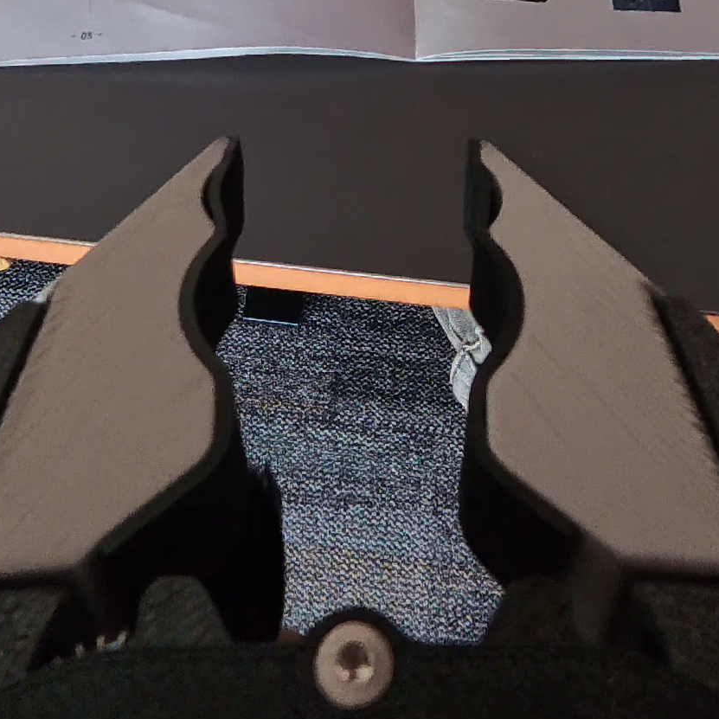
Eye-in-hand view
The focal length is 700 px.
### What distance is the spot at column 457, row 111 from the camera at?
204 mm

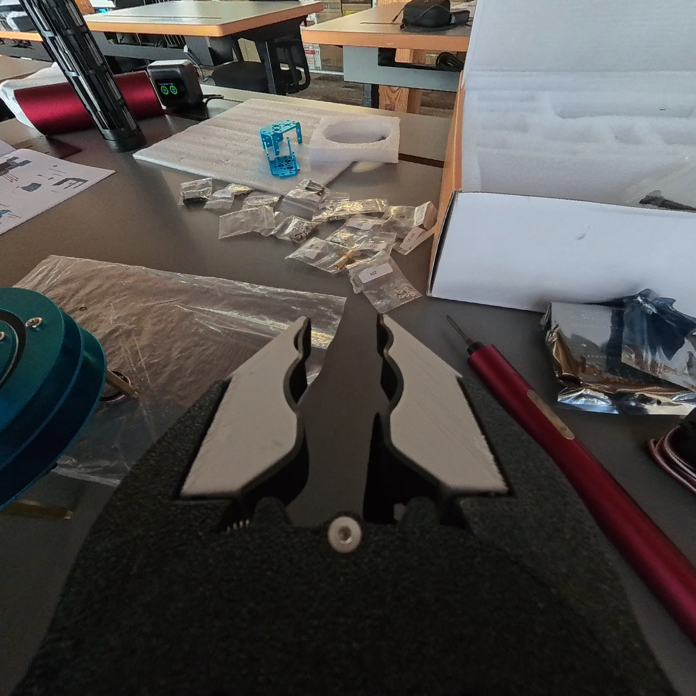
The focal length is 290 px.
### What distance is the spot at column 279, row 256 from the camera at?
283 mm

